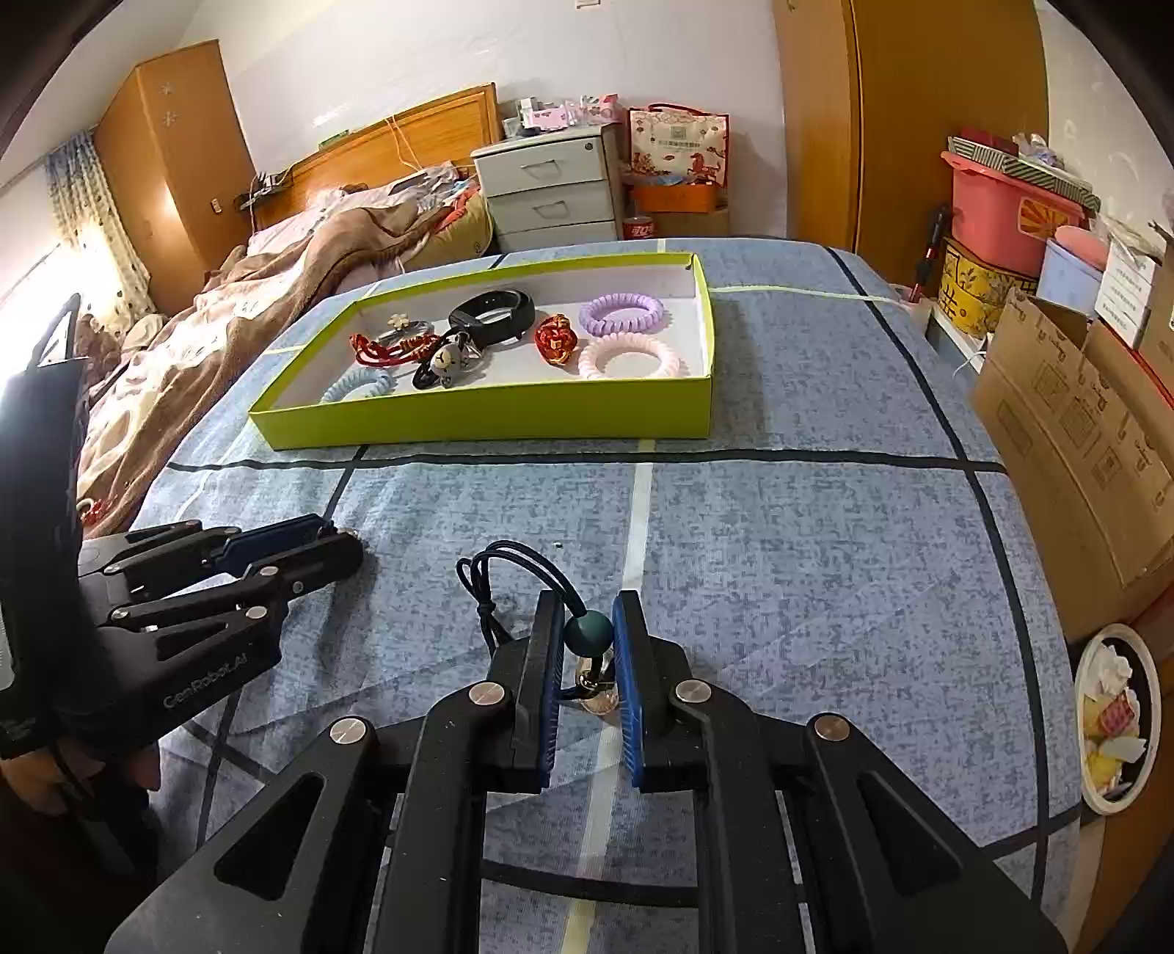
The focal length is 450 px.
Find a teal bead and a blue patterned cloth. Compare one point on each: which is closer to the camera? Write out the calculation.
Teal bead: pixel (588, 634), depth ≈ 11.5 cm
Blue patterned cloth: pixel (837, 551), depth ≈ 14.5 cm
Comparison: 11.5 < 14.5
Closer: teal bead
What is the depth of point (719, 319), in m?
0.26
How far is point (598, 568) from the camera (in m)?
0.16
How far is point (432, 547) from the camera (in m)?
0.18
